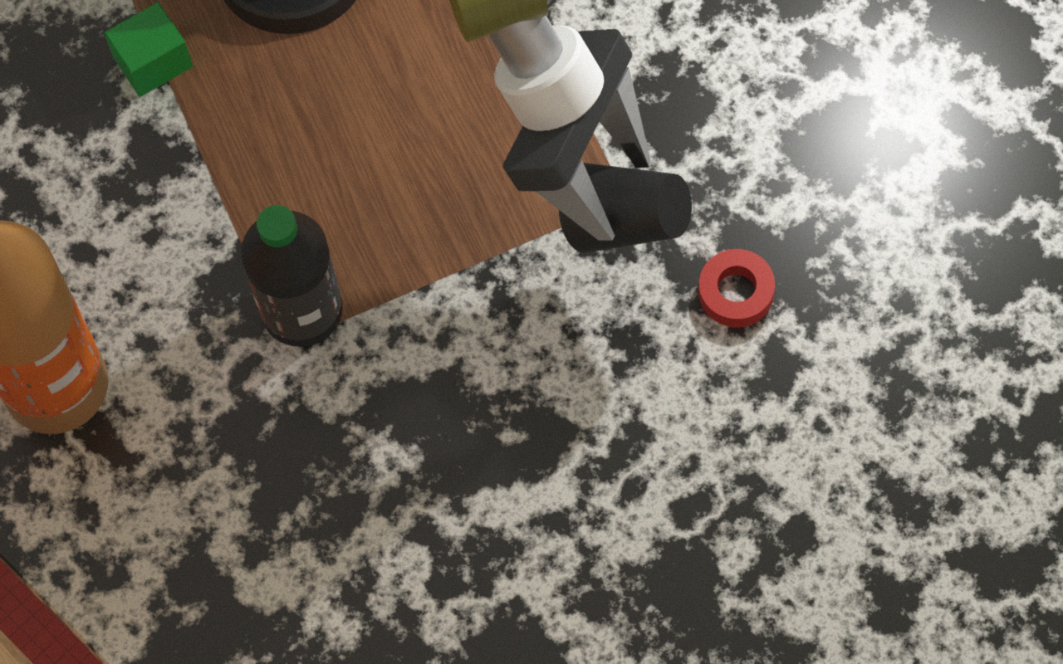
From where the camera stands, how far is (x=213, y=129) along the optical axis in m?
2.497

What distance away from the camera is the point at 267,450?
2389mm

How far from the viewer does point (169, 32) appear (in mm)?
2478

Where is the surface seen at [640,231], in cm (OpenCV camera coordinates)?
(8.5, -7.9, 230.2)

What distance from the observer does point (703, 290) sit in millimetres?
2405

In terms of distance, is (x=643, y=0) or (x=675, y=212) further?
(x=643, y=0)

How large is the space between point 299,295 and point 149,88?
0.962ft

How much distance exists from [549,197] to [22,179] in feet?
1.637

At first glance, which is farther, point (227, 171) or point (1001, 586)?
point (227, 171)

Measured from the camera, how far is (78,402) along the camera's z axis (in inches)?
93.13

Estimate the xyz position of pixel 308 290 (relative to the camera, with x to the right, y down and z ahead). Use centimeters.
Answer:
(-17.6, -3.3, 232.2)

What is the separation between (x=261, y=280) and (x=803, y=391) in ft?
1.473

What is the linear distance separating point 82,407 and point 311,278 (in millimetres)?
227

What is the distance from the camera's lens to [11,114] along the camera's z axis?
2.510 meters

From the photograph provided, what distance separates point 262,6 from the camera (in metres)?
2.499

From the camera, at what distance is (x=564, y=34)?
222.9 cm
